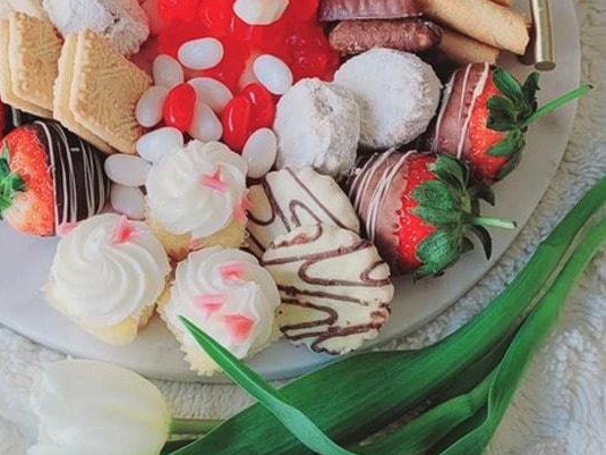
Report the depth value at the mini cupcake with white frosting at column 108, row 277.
67 cm

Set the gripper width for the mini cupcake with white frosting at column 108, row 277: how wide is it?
5 cm

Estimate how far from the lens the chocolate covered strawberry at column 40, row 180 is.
69 cm

